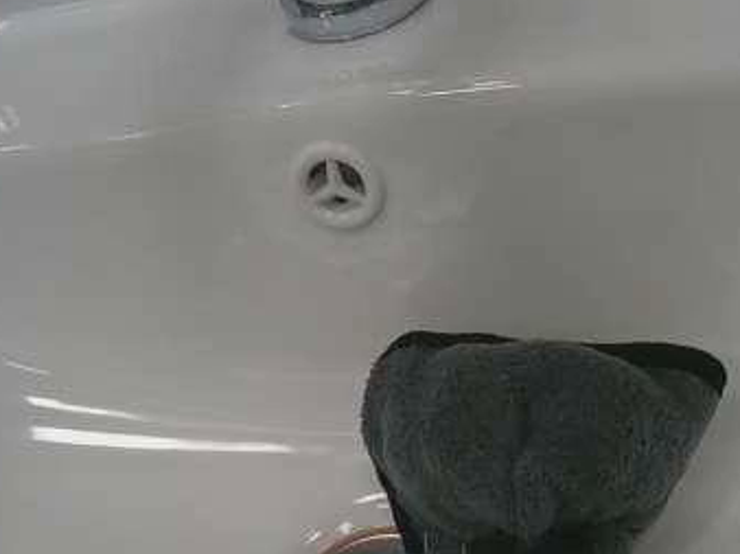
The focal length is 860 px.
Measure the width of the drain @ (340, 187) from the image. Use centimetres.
Just about 2.7 cm.

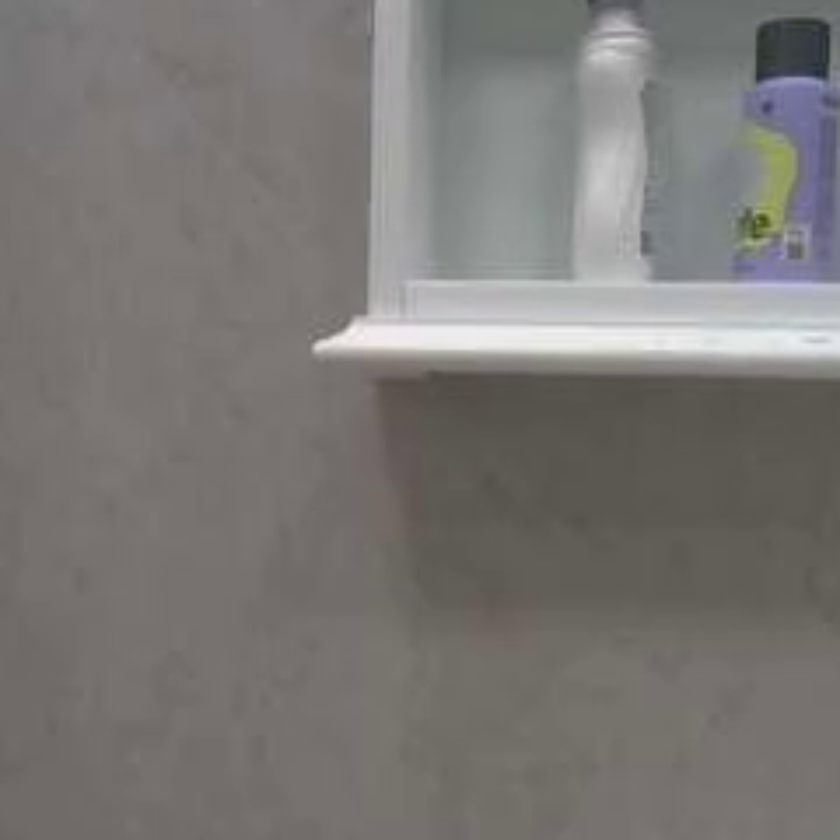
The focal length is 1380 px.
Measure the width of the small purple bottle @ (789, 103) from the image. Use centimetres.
Just about 3.9 cm.

